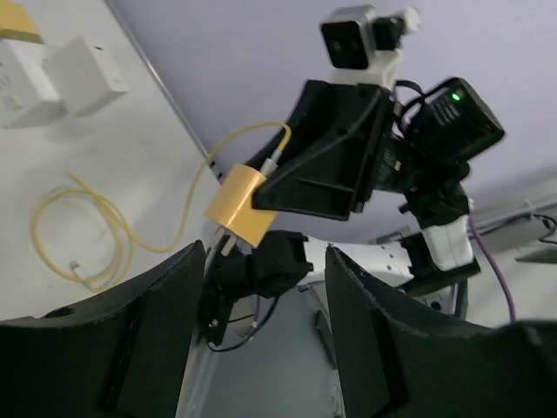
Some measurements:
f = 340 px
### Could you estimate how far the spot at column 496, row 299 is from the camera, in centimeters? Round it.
Close to 89 centimeters.

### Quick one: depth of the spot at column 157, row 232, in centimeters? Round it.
About 47 centimeters from the camera.

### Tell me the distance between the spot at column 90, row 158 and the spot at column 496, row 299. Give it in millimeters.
Roughly 980 millimeters in a straight line.

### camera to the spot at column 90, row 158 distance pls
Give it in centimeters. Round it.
The camera is 41 centimeters from the spot at column 90, row 158.

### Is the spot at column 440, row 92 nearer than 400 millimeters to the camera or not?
Yes.

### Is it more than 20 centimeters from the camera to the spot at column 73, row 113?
Yes.

